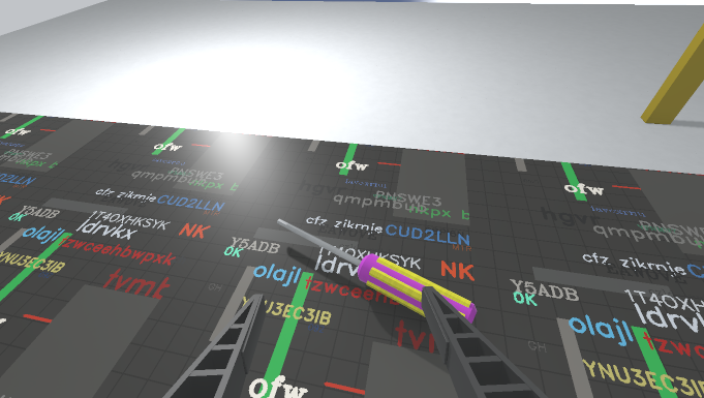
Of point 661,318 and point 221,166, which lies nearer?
point 661,318

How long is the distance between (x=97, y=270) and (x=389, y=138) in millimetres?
1645

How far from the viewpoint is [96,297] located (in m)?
0.223

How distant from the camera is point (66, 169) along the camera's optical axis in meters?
0.340

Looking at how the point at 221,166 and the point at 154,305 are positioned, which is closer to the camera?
the point at 154,305

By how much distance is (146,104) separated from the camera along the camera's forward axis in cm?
216.1

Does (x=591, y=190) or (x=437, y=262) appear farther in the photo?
(x=591, y=190)

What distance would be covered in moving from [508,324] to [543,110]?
2148 millimetres

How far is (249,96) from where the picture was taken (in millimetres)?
2215

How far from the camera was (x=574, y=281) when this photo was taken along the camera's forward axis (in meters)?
0.227

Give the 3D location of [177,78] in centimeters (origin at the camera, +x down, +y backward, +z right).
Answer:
(-93.0, -248.9, -135.4)

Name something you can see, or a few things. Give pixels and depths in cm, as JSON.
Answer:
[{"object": "screwdriver", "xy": [392, 278], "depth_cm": 20.7}]

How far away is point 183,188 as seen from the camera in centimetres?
31.2

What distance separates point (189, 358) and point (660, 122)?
2.475 meters

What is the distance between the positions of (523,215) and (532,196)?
0.029m

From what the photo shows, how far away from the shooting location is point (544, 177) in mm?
314

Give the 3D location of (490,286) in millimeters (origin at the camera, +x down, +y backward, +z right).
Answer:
(62, -225, 97)

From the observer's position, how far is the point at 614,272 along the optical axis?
0.233 m
